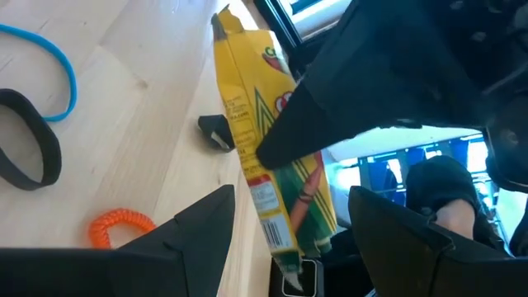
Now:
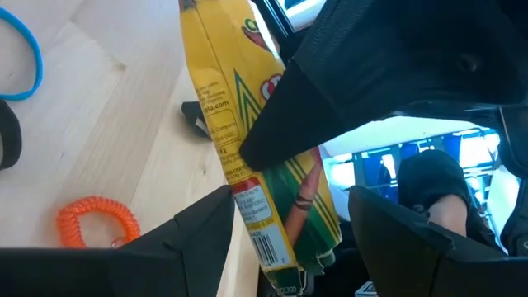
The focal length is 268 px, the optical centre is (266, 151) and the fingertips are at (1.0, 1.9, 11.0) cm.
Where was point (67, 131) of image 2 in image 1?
[97, 147]
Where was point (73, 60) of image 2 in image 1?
[101, 81]
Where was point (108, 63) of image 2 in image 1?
[132, 82]
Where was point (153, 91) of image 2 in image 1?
[172, 107]
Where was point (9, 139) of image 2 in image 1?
[49, 157]
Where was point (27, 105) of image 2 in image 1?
[64, 125]
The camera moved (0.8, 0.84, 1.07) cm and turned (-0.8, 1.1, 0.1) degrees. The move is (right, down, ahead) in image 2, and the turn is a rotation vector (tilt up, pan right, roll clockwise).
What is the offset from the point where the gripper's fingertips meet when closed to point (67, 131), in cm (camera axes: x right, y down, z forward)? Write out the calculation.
In image 1: (97, 147)
Lens distortion: small
With the camera's turn undone = (97, 147) rotated by (0.8, -1.1, -0.1) degrees = (90, 143)
Shift in x = 90 - 67 = 23 px
Pixels from centre = 90 - 266 = -176 px
Depth = (focal length · move right - pixels from centre · move ahead) / shift = (268 · 0.8 - (-176) · 1.07) / 23 = (214.4 - (-188.32)) / 23 = 402.72 / 23 = 17.5 cm
Right of the camera ≈ -13.2 cm
Down from the camera ≈ -1.3 cm
From the fingertips = (right, down, depth) - fingertips = (-13.2, -1.3, 17.5) - (1.0, 1.9, 11.0) = (-14.2, -3.2, 6.5) cm
If I closed now, would that point be between the fingertips? no
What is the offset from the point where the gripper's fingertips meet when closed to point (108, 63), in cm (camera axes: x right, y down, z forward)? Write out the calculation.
In image 1: (132, 82)
Lens distortion: small
With the camera's turn undone = (132, 82) rotated by (0.8, -1.1, -0.1) degrees = (125, 78)
Shift in x = 125 - 108 = 17 px
Pixels from centre = 125 - 266 = -141 px
Depth = (focal length · move right - pixels from centre · move ahead) / shift = (268 · 0.8 - (-141) · 1.07) / 17 = (214.4 - (-150.87)) / 17 = 365.27 / 17 = 21.5 cm
Right of the camera = (x - centre x) · depth / focal length = (108 - 266) · 21.5 / 268 = -12.7 cm
Down from the camera = (y - centre y) · depth / focal length = (63 - 151) · 21.5 / 268 = -7.1 cm
From the fingertips = (right, down, depth) - fingertips = (-12.7, -7.1, 21.5) - (1.0, 1.9, 11.0) = (-13.7, -9.0, 10.5) cm
If I closed now, would that point be between the fingertips? no
